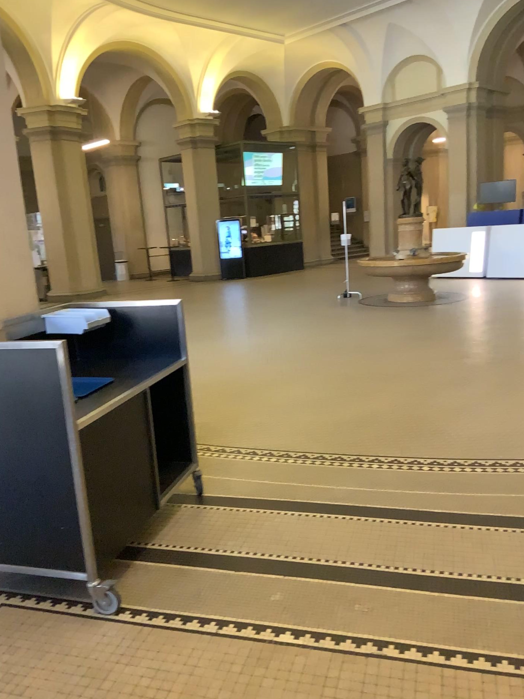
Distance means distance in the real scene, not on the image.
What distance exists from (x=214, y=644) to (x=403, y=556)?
98 centimetres

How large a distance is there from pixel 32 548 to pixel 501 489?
2.49 meters

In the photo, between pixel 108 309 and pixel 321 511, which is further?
pixel 108 309

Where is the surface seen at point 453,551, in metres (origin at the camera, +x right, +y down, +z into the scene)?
(0.90, 0.94, 2.82)

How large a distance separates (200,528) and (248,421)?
1667 millimetres

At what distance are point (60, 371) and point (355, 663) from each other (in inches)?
60.8

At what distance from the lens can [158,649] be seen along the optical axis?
2331mm

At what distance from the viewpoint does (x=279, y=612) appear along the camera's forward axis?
8.08 ft

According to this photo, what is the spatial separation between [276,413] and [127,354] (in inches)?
68.3

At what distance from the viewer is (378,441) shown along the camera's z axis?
14.0 ft

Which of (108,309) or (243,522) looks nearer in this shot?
(243,522)

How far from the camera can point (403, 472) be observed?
148 inches

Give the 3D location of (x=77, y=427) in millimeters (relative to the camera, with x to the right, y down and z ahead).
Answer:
(-754, 317, 2442)

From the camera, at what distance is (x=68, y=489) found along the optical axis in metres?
2.49

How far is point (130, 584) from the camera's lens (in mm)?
2732

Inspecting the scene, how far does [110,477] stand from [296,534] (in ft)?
3.31

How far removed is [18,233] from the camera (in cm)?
336

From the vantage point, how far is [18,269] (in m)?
3.37

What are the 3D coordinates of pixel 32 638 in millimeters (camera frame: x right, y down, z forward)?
(-932, 1170, 2443)

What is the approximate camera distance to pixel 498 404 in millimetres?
4775
